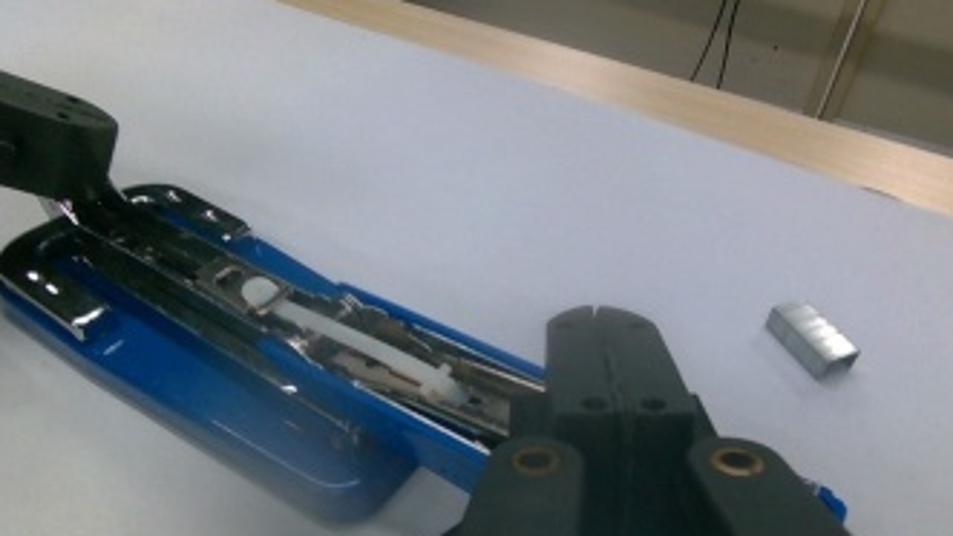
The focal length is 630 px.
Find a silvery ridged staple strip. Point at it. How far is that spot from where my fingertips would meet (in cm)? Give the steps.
Where the fingertips would meet: pixel (589, 358), depth ≈ 11.2 cm
Silvery ridged staple strip: pixel (810, 338), depth ≈ 17.7 cm
Ahead = object depth − fingertip depth = 17.7 − 11.2 = 6.5 cm
Right of the fingertips ≈ 6.8 cm
Down from the fingertips ≈ -0.2 cm
Straight-line distance = √(ahead² + right² + down²) = √(6.5² + 6.8² + (-0.2)²) = 9.4 cm
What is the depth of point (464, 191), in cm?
23.1
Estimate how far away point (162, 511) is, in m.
0.135
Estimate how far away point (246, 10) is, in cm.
34.5
